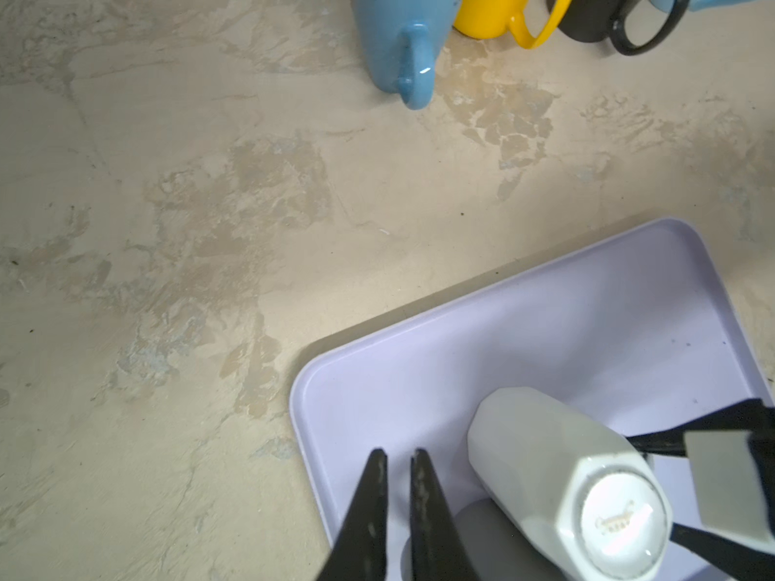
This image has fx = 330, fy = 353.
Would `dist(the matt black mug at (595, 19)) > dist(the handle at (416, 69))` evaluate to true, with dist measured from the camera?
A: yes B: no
A
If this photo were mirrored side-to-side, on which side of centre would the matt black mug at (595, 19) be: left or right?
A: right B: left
B
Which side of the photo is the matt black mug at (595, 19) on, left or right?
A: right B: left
A
